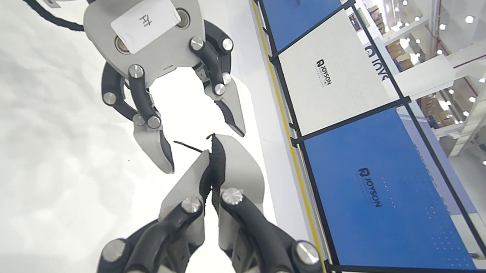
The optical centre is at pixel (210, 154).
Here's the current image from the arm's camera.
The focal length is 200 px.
pos of the white sticker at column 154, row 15 relative to cam, x right, y down, z forward, in inches
[-1.4, -3.2, 4.6]
Roughly where is the black strip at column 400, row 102 relative to the camera, in inches? Use x right, y down, z forward for the axes and give x, y, z.
[68.8, -18.5, 73.6]
